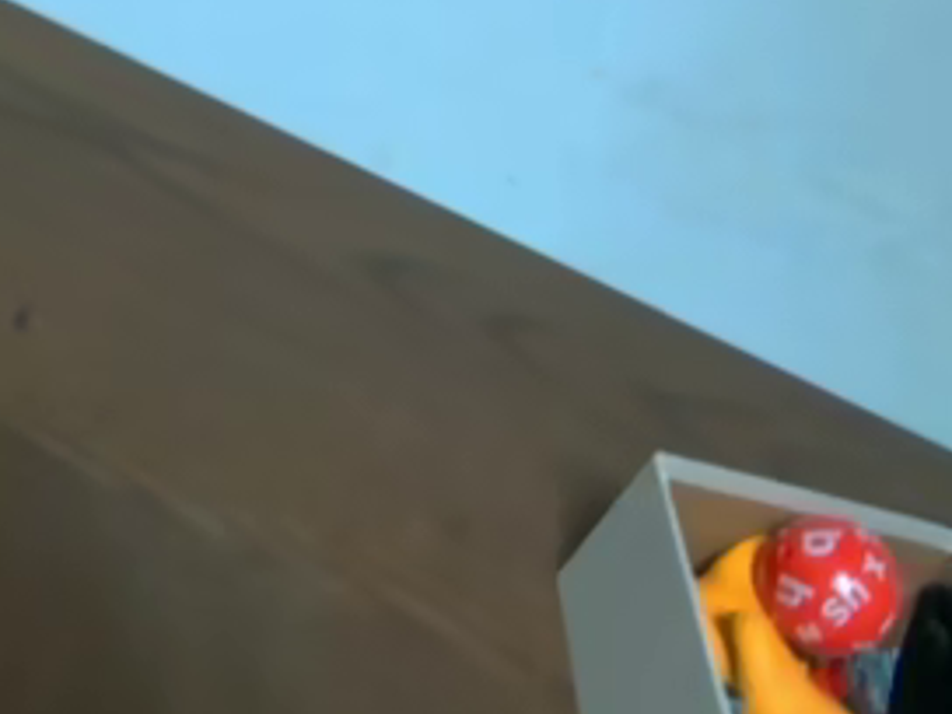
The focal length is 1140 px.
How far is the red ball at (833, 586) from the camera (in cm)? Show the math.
Physical span ≈ 6.2 cm
Endpoints: (757, 586), (901, 586)
Apparent span = 901 - 757 = 144 px
Depth = focal length · physical span / apparent span = 1140 · 6.2 / 144 = 49.1 cm
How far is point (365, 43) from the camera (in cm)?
76.7
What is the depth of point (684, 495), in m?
0.542
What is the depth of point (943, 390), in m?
0.793
